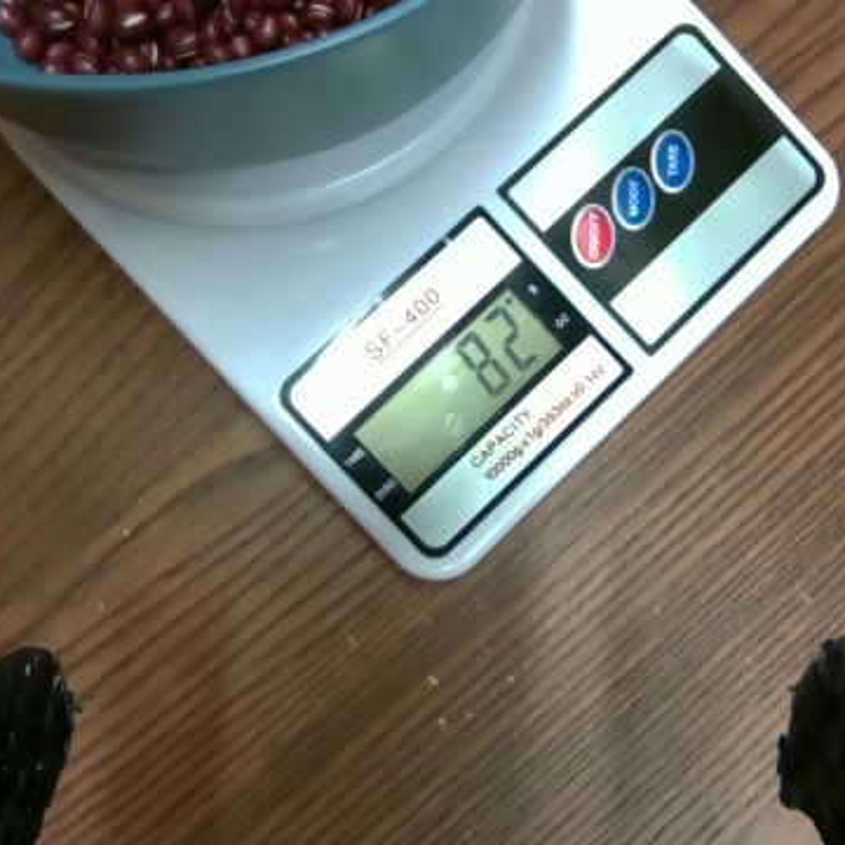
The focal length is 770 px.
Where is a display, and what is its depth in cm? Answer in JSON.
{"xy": [503, 348], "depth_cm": 18.4}
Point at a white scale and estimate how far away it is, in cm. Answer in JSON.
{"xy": [442, 285], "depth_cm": 18.3}
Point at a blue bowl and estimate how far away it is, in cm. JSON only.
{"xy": [275, 106], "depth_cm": 12.1}
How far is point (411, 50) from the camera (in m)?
0.122
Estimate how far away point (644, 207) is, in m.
0.189
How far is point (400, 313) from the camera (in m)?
0.182
